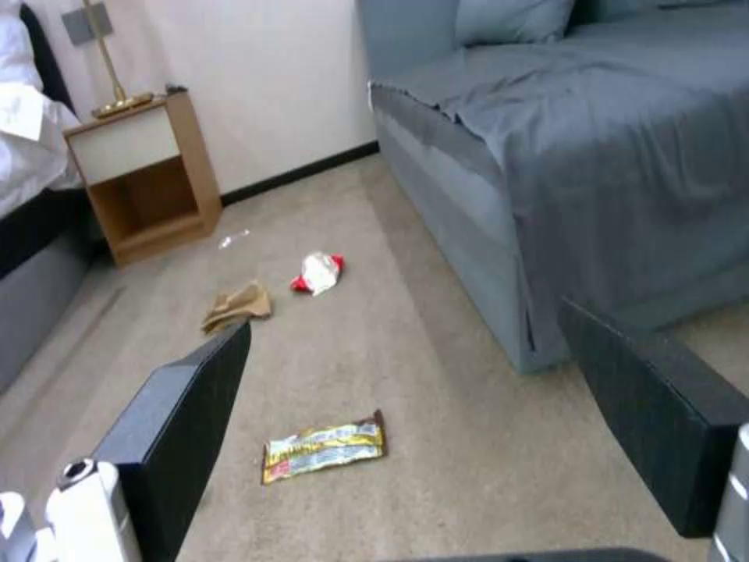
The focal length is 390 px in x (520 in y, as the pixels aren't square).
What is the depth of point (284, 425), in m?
0.69
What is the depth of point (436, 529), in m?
0.49
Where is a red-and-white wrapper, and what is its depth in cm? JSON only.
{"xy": [318, 272], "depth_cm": 104.1}
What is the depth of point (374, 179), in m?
1.64
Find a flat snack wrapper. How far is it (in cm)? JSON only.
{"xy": [323, 450], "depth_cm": 60.7}
